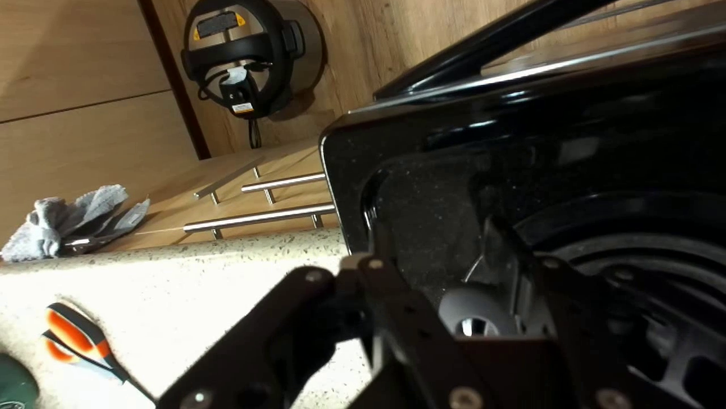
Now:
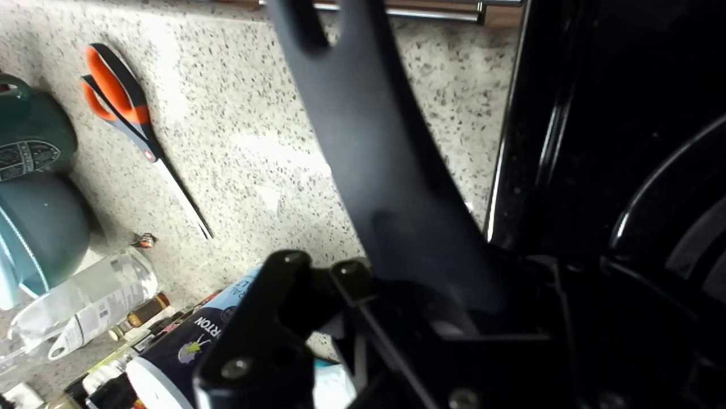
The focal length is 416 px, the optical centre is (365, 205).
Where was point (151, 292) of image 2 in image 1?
out of view
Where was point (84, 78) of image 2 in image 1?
[44, 334]
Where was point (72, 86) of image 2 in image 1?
[30, 341]
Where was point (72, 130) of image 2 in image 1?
[33, 379]
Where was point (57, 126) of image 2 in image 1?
[18, 381]
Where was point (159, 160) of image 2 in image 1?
[126, 382]
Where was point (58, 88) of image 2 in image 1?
[14, 346]
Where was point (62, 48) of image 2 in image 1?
[17, 313]
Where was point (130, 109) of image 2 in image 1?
[91, 347]
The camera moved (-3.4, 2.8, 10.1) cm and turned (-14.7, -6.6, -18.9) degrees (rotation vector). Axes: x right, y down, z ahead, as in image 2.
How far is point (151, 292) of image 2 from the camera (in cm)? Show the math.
Same point in image 1: out of view, so can't triangulate
Depth by eye ~ 57.0 cm
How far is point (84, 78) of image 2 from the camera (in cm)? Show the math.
Same point in image 1: (44, 334)
Lens distortion: small
Without the rotation = (44, 334) rotated by (14.7, 6.6, 18.9) degrees = (112, 128)
Parallax in y = 128 - 78 = 50 px
Pixels from centre = 128 - 205 = -77 px
Depth = (focal length * move down - pixels from centre * move ahead) / parallax = (416 * 2.8 - (-77) * 10.1) / 50 = (1164.8 - (-777.7)) / 50 = 1942.5 / 50 = 38.9 cm
